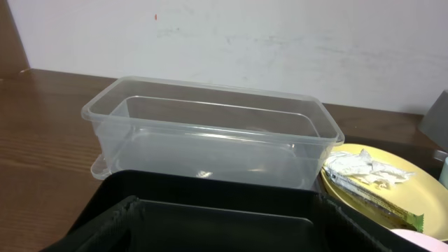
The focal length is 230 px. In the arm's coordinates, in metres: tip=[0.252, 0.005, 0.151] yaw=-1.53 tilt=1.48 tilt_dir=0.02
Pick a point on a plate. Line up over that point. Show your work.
Plate: pixel (418, 195)
Where the gripper would land: below the image
Error right in the image ~ 0.312 m
Error up in the image ~ 0.168 m
Image right, in the arm's axes = (cos(yaw), sin(yaw)) = (cos(-1.53), sin(-1.53)) = (0.041, -0.999)
Image up, in the arm's axes = (-sin(yaw), cos(yaw)) = (0.999, 0.041)
Move = error right * image right + error up * image up = 0.312 * (0.041, -0.999) + 0.168 * (0.999, 0.041) = (0.181, -0.305) m
Target = tip + move = (0.252, 0.005) + (0.181, -0.305) = (0.433, -0.300) m
Length of the move = sqrt(0.181**2 + (-0.305)**2) = 0.355 m
Lined up before moving (within 0.02 m)? 0.355 >= 0.02, so no
